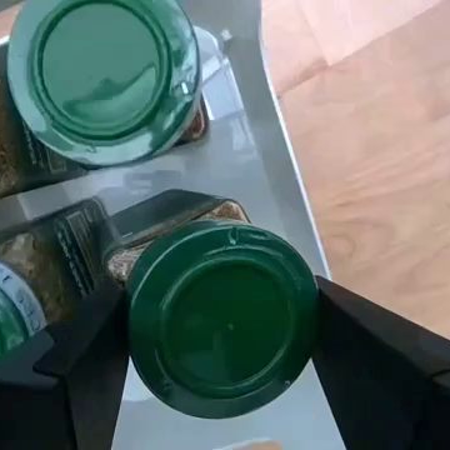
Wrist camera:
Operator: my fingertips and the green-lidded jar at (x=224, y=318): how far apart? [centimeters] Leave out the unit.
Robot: 2.0
